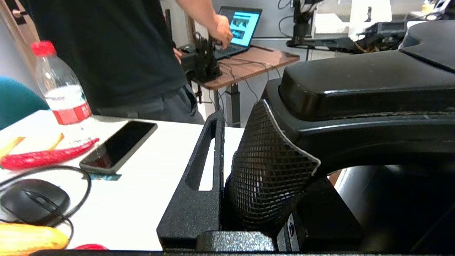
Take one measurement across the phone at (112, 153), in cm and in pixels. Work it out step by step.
Actual size ~ 16.9 cm
Edge pixels: (90, 173), (151, 122)
Apparent size = sqrt((151 - 90)**2 + (173 - 122)**2) = 80 px
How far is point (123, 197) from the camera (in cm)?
36.1
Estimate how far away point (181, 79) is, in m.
0.648
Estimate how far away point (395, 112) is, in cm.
4.9
